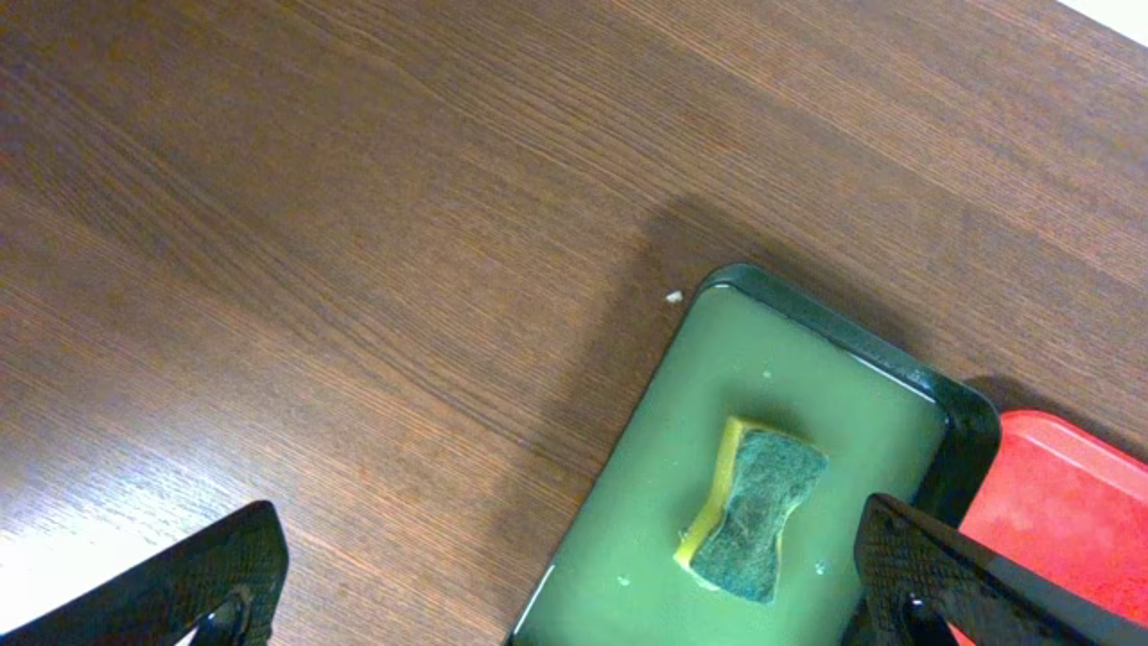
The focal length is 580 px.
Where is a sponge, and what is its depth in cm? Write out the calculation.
Pixel: (772, 467)
Edge pixels: (720, 587), (780, 434)
Apparent size = √((780 - 720)² + (587 - 434)²) = 164 px
True size ≈ 9.1 cm
Depth = focal length · true size / apparent size = 580 · 9.1 / 164 = 32.2 cm
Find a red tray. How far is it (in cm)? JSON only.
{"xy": [1059, 512], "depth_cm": 35.3}
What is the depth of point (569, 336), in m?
0.35
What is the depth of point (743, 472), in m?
0.33
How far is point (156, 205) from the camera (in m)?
0.35
